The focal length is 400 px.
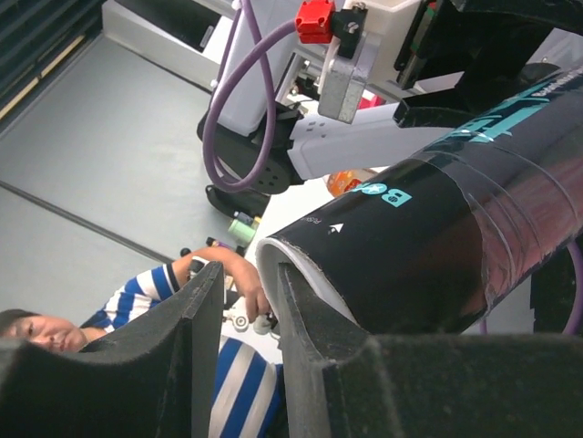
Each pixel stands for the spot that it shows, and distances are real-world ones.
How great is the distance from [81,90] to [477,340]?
3.681 metres

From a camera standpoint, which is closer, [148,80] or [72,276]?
[72,276]

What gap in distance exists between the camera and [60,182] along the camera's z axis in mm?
2724

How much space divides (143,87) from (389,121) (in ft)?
11.016

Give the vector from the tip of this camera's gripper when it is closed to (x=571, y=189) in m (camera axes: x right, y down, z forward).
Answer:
(0.127, -0.030, 0.015)

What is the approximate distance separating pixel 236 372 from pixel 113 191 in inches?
88.77

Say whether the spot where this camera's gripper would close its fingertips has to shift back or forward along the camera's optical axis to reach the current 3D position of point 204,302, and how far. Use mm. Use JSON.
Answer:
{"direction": "back", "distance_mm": 48}

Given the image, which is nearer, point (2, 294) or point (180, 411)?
point (180, 411)

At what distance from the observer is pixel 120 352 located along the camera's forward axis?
63 millimetres

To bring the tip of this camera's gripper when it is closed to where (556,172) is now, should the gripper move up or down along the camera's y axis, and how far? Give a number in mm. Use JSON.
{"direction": "up", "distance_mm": 36}

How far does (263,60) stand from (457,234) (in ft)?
0.894

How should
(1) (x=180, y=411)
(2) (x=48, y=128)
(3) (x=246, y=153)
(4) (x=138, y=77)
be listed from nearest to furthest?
(1) (x=180, y=411)
(3) (x=246, y=153)
(2) (x=48, y=128)
(4) (x=138, y=77)

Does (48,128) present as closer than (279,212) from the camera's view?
No

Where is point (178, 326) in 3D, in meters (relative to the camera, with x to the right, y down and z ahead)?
(-0.024, 0.023, 0.082)

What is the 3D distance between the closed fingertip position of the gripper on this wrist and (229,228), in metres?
2.598

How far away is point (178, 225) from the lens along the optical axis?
9.289ft

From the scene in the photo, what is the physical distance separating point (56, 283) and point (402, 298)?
281.0 centimetres

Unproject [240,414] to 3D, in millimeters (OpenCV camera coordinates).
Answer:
(-122, 460, 922)

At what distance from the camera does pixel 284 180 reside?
1.505ft

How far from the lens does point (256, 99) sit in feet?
1.304

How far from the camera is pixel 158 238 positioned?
2.750m

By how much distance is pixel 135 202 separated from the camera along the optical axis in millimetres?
2818

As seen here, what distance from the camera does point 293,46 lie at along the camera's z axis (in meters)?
0.357

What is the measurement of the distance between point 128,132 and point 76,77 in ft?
2.316

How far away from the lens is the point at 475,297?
0.453ft

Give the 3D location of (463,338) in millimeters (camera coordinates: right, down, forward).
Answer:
(15, 10, 35)

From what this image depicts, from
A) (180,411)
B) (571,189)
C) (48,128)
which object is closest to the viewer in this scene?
(180,411)
